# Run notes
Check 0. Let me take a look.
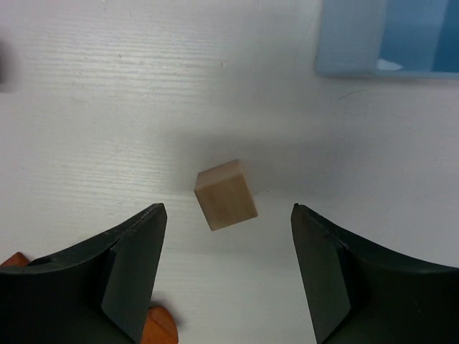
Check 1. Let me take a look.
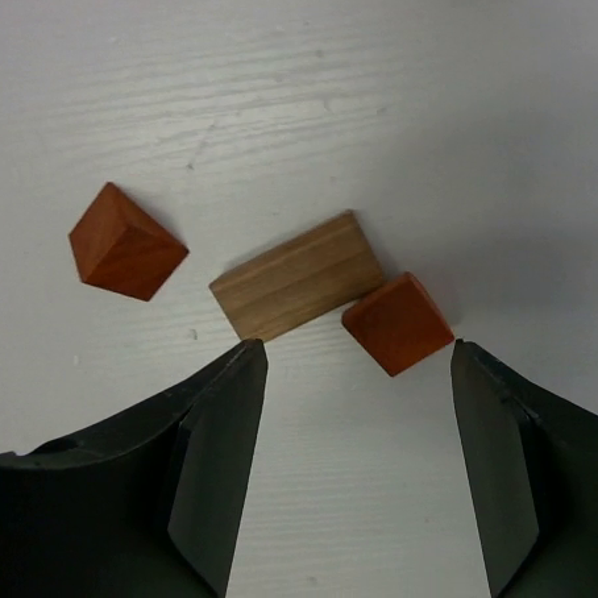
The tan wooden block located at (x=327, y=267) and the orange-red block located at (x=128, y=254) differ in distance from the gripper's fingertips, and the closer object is the tan wooden block.
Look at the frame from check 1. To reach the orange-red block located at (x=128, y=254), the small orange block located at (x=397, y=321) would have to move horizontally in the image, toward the left.
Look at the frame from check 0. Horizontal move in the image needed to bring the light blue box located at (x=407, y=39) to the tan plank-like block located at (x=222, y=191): left.
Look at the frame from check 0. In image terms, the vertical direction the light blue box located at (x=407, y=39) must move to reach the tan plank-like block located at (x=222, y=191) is down.
